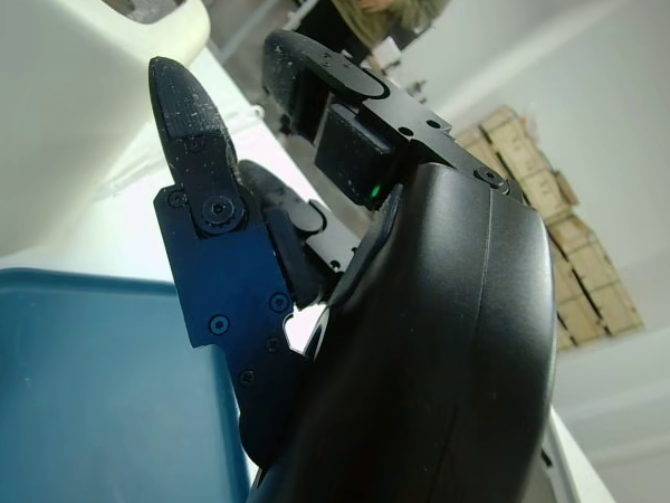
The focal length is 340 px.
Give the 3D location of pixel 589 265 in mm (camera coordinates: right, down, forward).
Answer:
(1728, 93, 2377)

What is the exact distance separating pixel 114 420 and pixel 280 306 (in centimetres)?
18.5

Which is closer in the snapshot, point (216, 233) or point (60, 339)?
point (216, 233)

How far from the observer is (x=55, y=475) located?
0.515ft

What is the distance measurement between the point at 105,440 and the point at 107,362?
0.140ft

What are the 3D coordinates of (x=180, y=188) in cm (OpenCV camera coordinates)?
(-3.5, -1.4, 7.4)

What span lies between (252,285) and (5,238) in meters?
0.20

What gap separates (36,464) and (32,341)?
62mm

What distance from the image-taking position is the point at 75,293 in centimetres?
20.0

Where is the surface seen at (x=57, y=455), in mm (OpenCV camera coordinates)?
(-140, 103, 161)

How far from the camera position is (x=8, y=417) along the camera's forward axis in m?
0.15

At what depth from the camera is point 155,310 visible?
23.3cm

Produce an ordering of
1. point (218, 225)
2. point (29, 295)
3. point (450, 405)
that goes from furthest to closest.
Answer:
point (29, 295), point (218, 225), point (450, 405)

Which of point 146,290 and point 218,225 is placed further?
point 146,290

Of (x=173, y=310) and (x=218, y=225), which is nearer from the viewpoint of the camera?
(x=218, y=225)

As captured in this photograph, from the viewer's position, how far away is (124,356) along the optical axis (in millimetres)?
206

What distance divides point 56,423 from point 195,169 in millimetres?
182

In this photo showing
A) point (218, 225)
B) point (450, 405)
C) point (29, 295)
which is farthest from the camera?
point (29, 295)

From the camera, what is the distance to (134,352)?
0.21m

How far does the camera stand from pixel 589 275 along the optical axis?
239.7 cm

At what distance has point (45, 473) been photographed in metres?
0.15

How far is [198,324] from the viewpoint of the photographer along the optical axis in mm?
68
